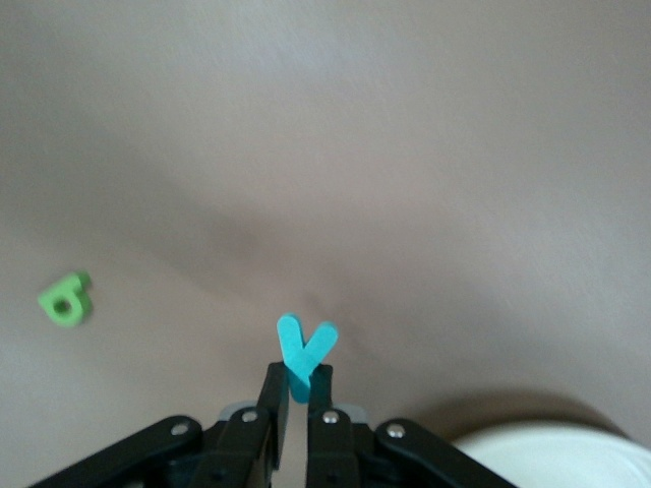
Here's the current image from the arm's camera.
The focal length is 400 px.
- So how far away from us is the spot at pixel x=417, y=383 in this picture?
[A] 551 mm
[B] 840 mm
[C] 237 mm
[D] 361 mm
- [C]
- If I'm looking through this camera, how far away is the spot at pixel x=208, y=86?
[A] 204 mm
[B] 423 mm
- [A]
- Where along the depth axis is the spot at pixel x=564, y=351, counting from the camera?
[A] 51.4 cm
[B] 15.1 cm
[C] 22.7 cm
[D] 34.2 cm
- [C]
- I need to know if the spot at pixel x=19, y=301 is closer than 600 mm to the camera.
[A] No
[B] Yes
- [B]
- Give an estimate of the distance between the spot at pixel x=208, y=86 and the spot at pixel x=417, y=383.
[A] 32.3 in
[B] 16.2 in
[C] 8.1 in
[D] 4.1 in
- [C]
